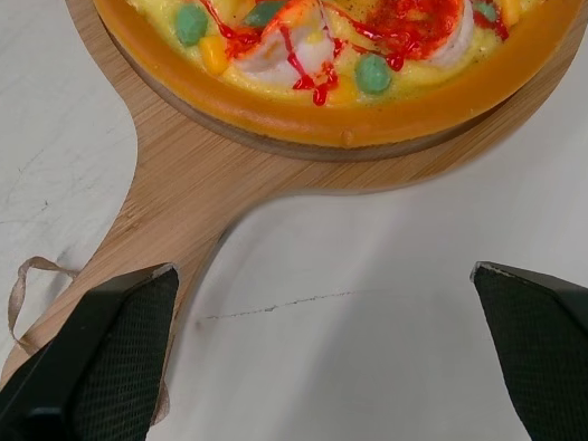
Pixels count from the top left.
pixel (37, 140) camera range: 0.149 metres
pixel (396, 208) camera range: 0.150 metres
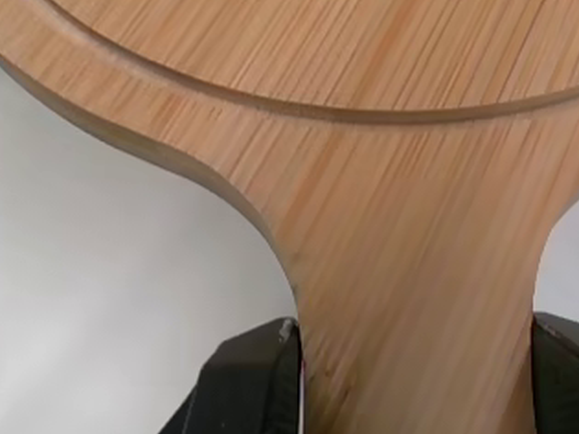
pixel (357, 370) camera range: 0.090 metres
pixel (136, 304) camera range: 0.203 metres
